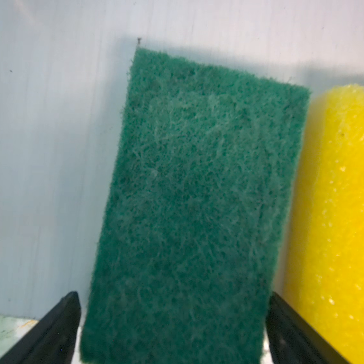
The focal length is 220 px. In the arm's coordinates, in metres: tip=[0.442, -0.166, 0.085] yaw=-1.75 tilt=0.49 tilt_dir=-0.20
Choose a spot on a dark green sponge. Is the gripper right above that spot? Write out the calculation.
Dark green sponge: pixel (199, 200)
Spot straight below the gripper: (168, 303)
Gap right in the image ≈ 0.011 m
Gap up in the image ≈ 0.044 m
Image right, in the arm's axes = (cos(yaw), sin(yaw)) = (cos(-1.75), sin(-1.75)) = (-0.178, -0.984)
Image up, in the arm's axes = (-sin(yaw), cos(yaw)) = (0.984, -0.178)
Move = gap right · image right + gap up · image up = 0.011 · (-0.178, -0.984) + 0.044 · (0.984, -0.178) = (0.041, -0.019) m
New position = tip + move = (0.442, -0.166) + (0.041, -0.019) = (0.483, -0.185) m
Length of the move = √(0.041² + (-0.019)²) = 0.045 m
Lined up (within 0.02 m)? 0.045 ≥ 0.02, so no
